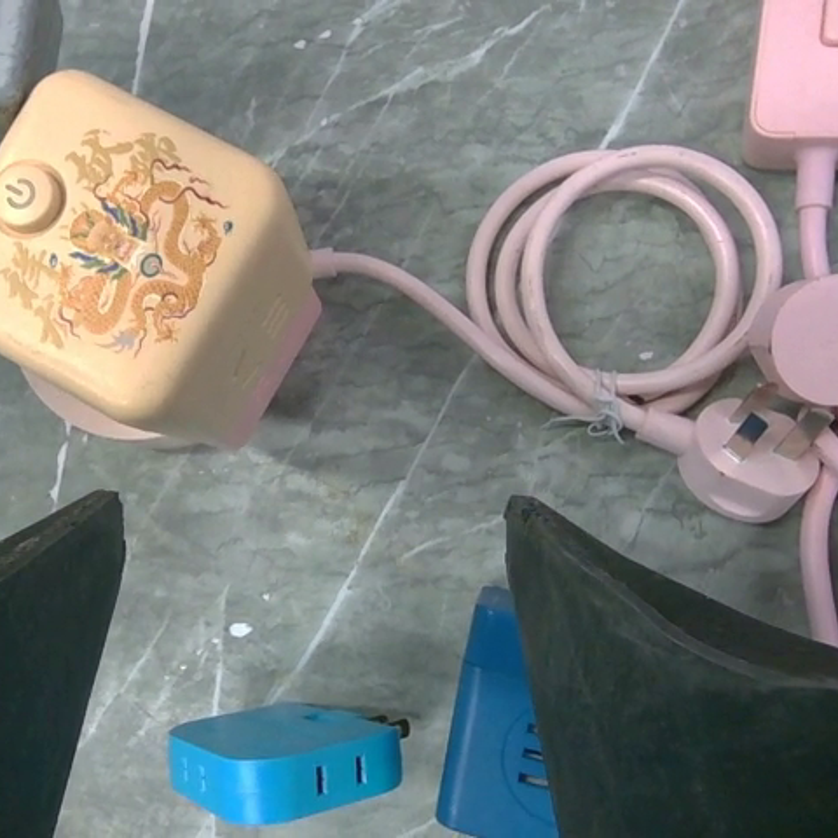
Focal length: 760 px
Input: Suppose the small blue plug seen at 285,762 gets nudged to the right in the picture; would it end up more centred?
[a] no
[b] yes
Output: b
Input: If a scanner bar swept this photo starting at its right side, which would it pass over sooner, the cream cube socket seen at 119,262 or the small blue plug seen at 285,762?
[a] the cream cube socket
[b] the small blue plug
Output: b
